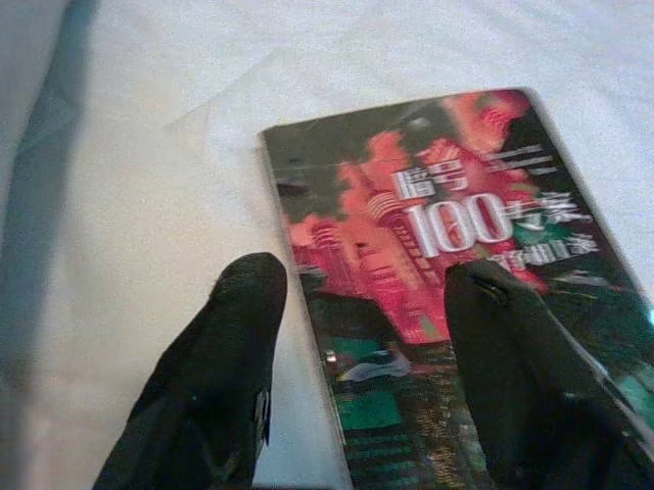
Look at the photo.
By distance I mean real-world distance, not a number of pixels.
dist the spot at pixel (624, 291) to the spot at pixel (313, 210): 14 cm
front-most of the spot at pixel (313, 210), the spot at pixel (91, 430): The spot at pixel (91, 430)
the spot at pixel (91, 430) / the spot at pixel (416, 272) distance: 13 cm
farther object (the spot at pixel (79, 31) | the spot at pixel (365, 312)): The spot at pixel (79, 31)
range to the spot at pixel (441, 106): 22 cm
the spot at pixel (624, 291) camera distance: 18 cm
